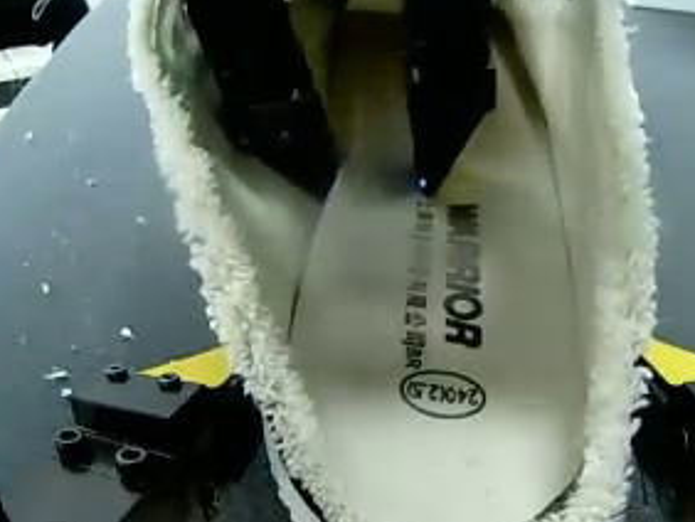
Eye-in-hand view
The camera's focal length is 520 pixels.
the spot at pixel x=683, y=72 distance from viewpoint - 22.9 cm
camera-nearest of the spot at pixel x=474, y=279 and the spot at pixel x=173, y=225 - the spot at pixel x=474, y=279
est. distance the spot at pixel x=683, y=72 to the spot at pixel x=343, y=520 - 27.8 cm
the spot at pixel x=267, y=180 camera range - 13.9 cm
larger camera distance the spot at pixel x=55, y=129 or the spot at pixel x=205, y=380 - the spot at pixel x=55, y=129
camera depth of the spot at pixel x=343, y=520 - 8.6 cm
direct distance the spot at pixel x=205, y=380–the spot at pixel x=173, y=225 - 9.2 cm
